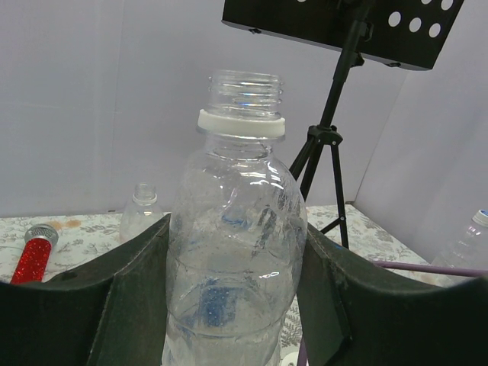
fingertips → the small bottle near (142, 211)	282 millimetres.
